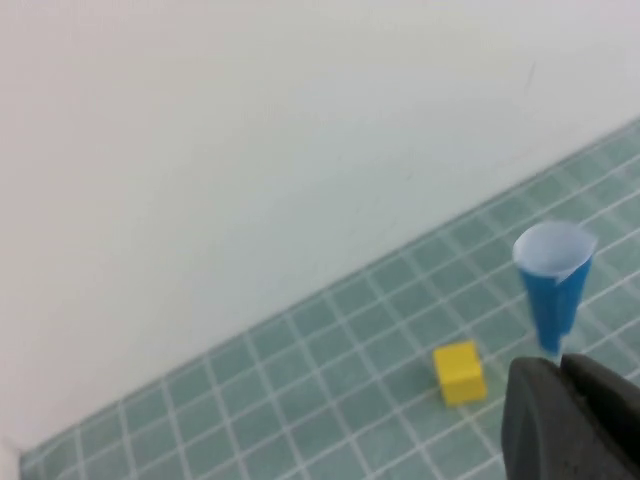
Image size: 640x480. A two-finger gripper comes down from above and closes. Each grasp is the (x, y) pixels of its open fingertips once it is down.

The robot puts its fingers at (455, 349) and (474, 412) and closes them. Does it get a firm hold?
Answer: Yes

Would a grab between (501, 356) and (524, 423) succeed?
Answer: No

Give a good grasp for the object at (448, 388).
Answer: [[428, 386], [493, 374]]

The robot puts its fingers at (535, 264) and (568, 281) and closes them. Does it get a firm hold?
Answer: No

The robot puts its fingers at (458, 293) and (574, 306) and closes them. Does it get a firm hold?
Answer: No

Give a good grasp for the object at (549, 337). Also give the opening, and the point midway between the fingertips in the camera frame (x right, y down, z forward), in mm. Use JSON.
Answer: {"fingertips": [[503, 273], [610, 270]], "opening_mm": 78, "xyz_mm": [184, 21, 482]}

